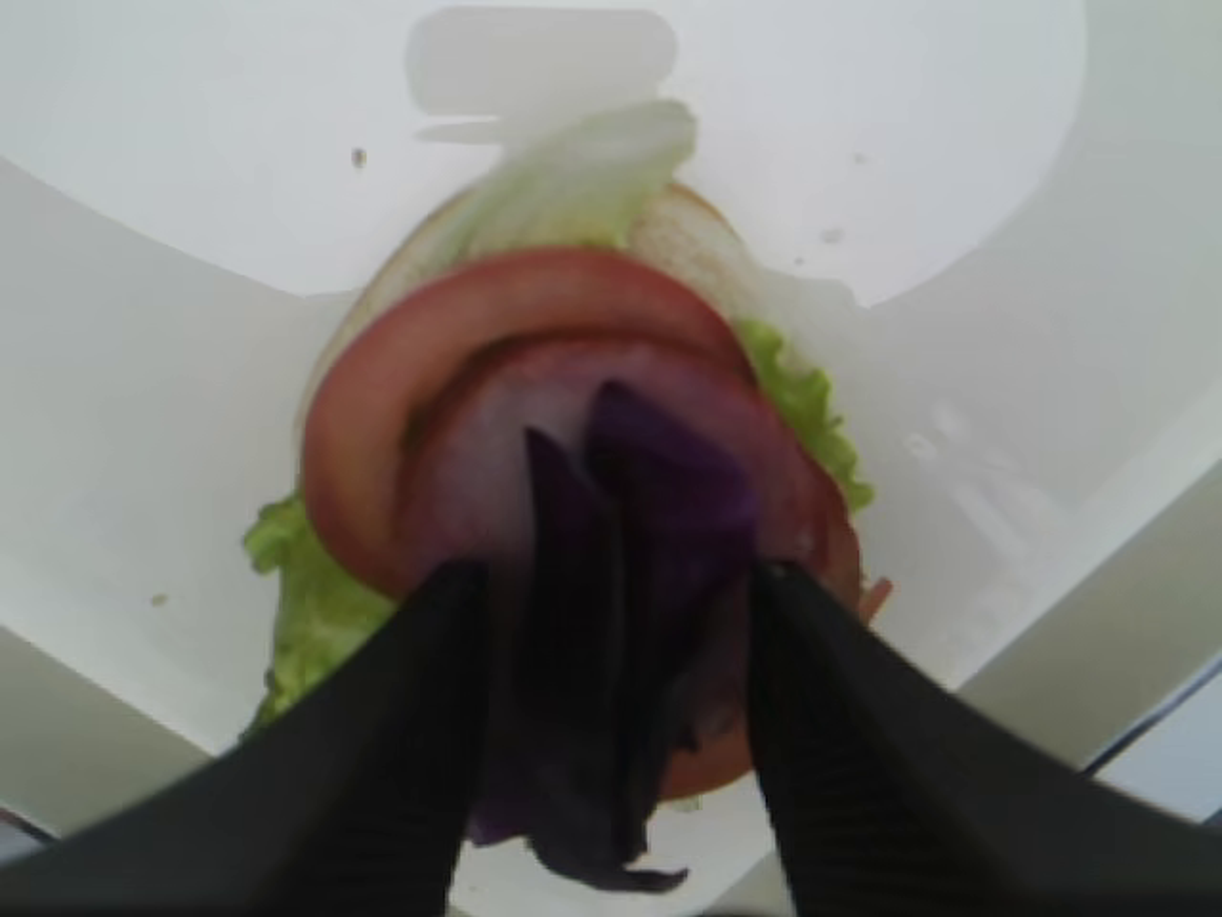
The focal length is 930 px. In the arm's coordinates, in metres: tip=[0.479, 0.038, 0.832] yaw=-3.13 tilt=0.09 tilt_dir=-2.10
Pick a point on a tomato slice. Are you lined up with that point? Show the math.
Tomato slice: at (537, 291)
Spot straight below the gripper: (621, 630)
Offset right in the image ≈ -0.010 m
Offset up in the image ≈ 0.043 m
Image right, in the arm's axes = (cos(yaw), sin(yaw)) = (cos(-3.13), sin(-3.13)) = (-1.000, -0.012)
Image up, in the arm's axes = (-sin(yaw), cos(yaw)) = (0.012, -1.000)
Move = offset right · image right + offset up · image up = -0.010 · (-1.000, -0.012) + 0.043 · (0.012, -1.000) = (0.011, -0.043) m
New position = tip + move = (0.479, 0.038) + (0.011, -0.043) = (0.490, -0.005) m
Distance to move = √(0.011² + (-0.043)²) = 0.044 m
Lined up (within 0.02 m)? 0.044 ≥ 0.02, so no
